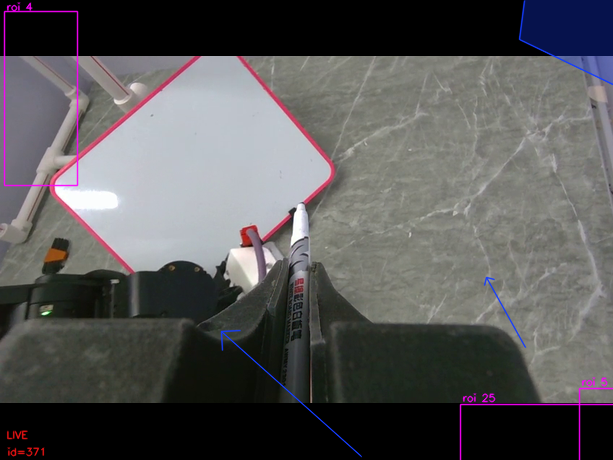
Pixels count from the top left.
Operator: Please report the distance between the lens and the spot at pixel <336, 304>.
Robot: 0.090 m
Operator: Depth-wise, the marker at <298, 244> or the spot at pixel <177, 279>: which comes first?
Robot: The marker at <298, 244>
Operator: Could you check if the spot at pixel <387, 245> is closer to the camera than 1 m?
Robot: Yes
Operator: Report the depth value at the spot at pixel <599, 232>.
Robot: 0.412 m
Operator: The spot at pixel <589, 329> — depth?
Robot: 0.375 m
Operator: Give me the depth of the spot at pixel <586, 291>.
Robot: 0.390 m
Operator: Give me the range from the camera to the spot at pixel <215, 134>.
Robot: 0.482 m
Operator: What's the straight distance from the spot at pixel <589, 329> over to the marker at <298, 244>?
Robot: 0.423 m
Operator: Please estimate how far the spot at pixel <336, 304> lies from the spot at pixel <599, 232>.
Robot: 0.495 m
